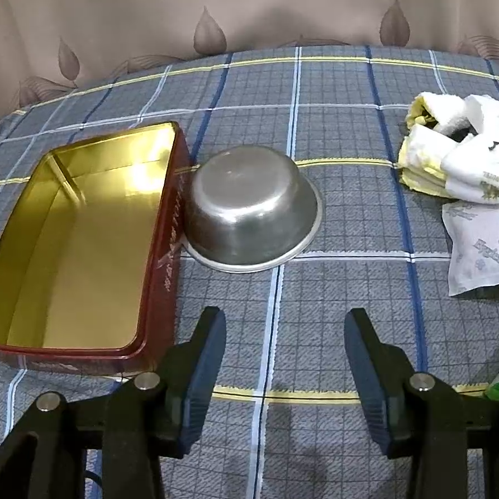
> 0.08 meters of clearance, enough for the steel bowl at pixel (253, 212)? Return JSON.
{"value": false}
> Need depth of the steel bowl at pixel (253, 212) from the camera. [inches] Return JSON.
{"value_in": 9.8}
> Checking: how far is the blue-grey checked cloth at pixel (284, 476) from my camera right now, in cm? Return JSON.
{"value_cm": 16.2}
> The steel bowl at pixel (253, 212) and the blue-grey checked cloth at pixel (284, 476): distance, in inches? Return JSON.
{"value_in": 7.2}
